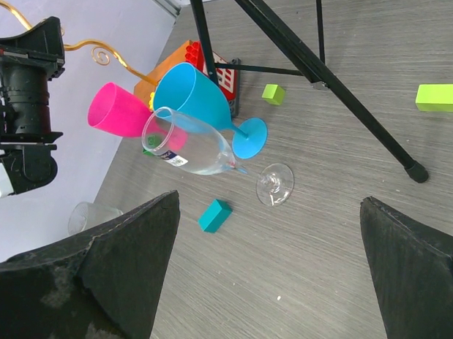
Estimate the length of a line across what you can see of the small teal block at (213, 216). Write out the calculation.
Actual span: about 5.7 cm
Opposite edges: (203, 230), (225, 202)
Span in the image = sqrt((225 - 203)^2 + (230 - 202)^2) = 36 px
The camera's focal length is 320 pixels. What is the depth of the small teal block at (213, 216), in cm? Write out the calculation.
Distance = focal length * actual span / span in the image = 320 * 5.7 / 36 = 50.7 cm
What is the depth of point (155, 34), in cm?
88.2
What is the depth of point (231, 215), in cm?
51.1
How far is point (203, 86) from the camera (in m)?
0.408
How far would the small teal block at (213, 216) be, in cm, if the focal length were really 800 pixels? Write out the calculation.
Distance = focal length * actual span / span in the image = 800 * 5.7 / 36 = 126.7 cm
